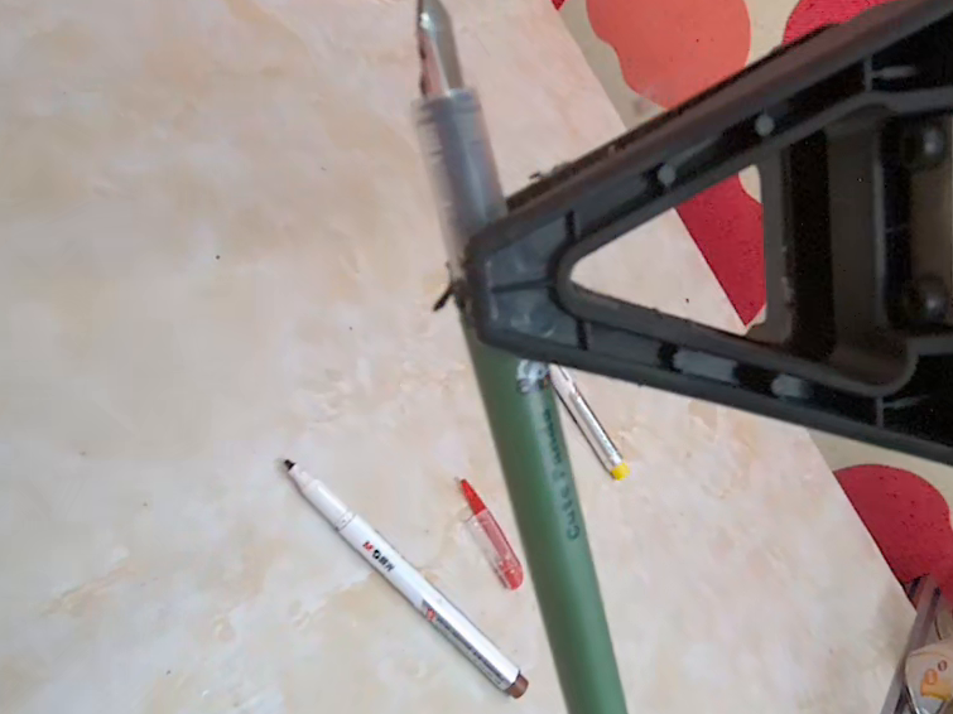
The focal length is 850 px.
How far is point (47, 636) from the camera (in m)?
0.249
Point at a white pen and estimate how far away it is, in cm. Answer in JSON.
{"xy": [343, 519], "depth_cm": 33.6}
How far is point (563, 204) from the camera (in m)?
0.121
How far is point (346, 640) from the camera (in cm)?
31.8
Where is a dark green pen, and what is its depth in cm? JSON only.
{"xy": [511, 381], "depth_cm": 13.0}
